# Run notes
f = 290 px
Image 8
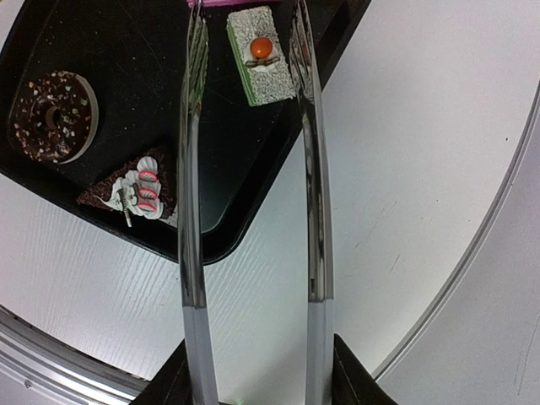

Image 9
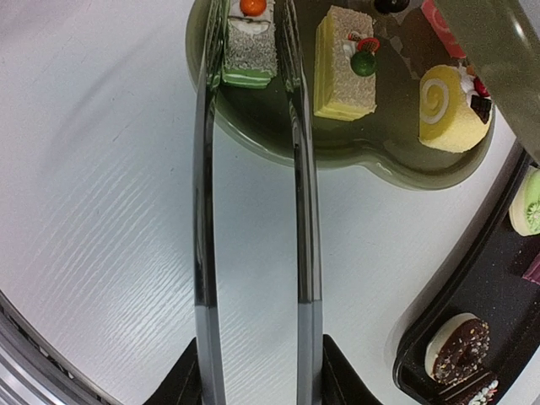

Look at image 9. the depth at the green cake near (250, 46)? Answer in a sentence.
The distance between the camera and the green cake near (250, 46) comes out to 5.0 inches.

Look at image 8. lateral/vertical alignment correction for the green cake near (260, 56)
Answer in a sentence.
In the plane perpendicular to the gripper's axis, the tool must move to align with the green cake near (260, 56) by 0.0 inches left and 3.8 inches up.

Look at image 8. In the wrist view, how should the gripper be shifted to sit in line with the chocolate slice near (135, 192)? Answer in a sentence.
To aim the arm at the chocolate slice near (135, 192), jog it 3.1 inches left and 0.7 inches up.

